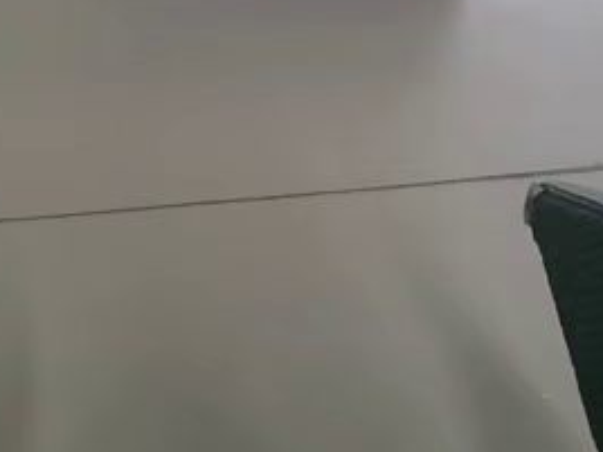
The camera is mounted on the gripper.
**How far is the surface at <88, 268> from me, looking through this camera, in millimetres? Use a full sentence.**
The surface at <88, 268> sits 161mm from the camera.

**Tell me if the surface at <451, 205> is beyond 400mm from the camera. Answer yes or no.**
no

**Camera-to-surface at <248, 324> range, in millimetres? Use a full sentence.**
Relative to the camera, the surface at <248, 324> sits at a depth of 154mm.

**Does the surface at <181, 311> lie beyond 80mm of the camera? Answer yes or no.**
yes

